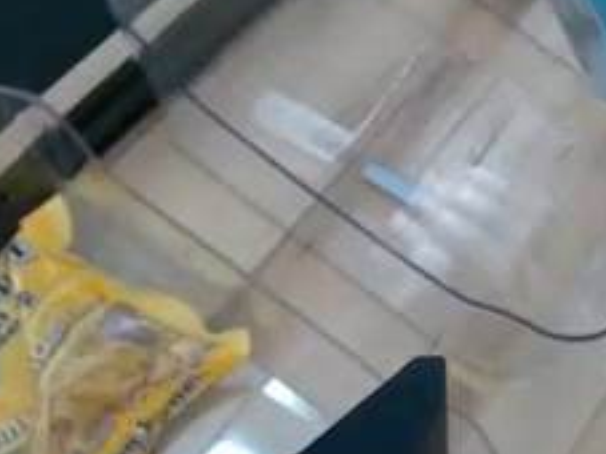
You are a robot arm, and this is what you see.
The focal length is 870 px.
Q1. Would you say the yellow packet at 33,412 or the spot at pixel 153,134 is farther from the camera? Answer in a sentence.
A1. Between the spot at pixel 153,134 and the yellow packet at 33,412, the one that lies farther from the camera is the spot at pixel 153,134.

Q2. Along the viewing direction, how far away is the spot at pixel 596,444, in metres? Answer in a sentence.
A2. The range from the camera to the spot at pixel 596,444 is 0.402 m.

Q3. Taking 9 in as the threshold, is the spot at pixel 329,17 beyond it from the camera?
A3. Yes.

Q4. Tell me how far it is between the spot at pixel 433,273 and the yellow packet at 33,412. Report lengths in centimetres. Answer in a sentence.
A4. The vector from the spot at pixel 433,273 to the yellow packet at 33,412 has a length of 19.5 cm.

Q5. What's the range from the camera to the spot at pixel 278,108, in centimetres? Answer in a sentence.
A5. The camera is separated from the spot at pixel 278,108 by 47.4 cm.

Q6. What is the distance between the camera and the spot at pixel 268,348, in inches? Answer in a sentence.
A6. In camera coordinates, the spot at pixel 268,348 has a depth of 16.5 in.

